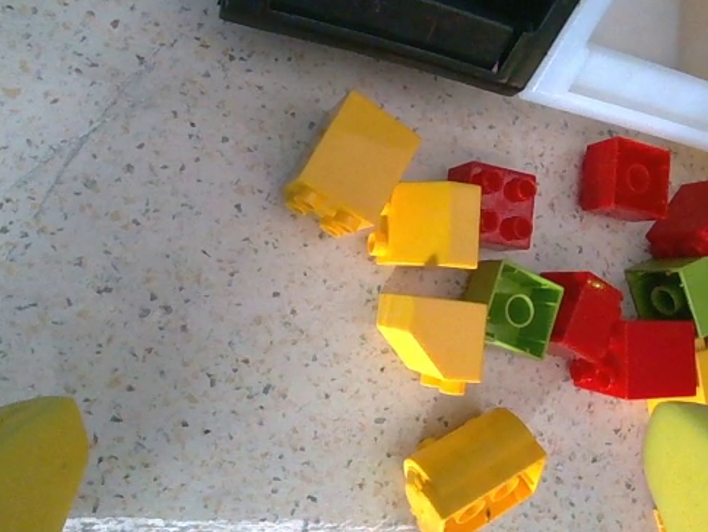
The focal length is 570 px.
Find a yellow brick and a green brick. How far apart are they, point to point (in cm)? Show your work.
Yellow brick: pixel (428, 228), depth ~ 21.1 cm
Green brick: pixel (521, 300), depth ~ 22.9 cm
Gap in the image plane ~ 5.0 cm
Depth gap = 22.9 - 21.1 = 1.8 cm
Distance = sqrt(gap in the image plane**2 + depth gap**2) = sqrt(5.0**2 + 1.8**2) = 5.3 cm
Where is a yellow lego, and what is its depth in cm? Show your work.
Position in the image: (469, 475)
Opposite edges: (411, 511), (530, 434)
Span in the image = sqrt((530 - 411)**2 + (511 - 434)**2) = 142 px
Physical span ~ 5.2 cm
Depth = focal length * physical span / span in the image = 570 * 5.2 / 142 = 20.9 cm
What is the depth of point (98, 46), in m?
0.204
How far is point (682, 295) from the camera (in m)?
0.249
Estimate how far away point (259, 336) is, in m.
0.212
